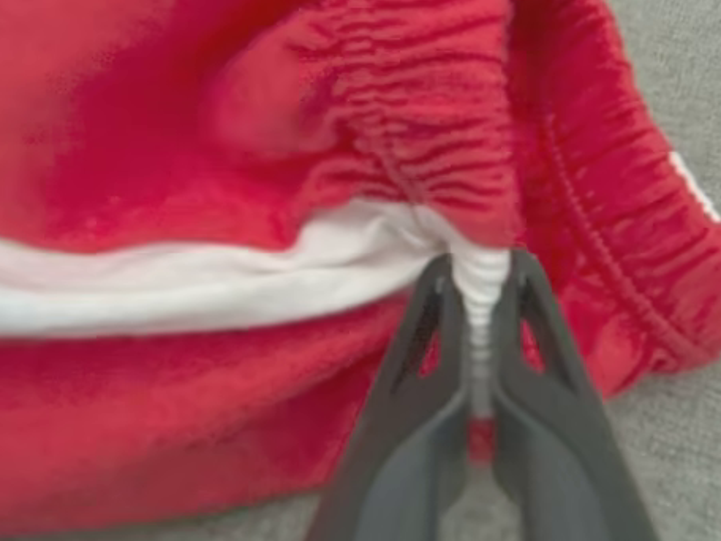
The real-world distance between the spot at [590, 510] and the spot at [585, 200] is approximately 6 centimetres.
The real-world distance between the spot at [335, 234] and the spot at [478, 529] is approximately 5 centimetres.
The real-world distance between the spot at [206, 293] and the spot at [645, 363] is approximately 7 centimetres.
Measured from the camera, the spot at [649, 35] is 19 centimetres away.
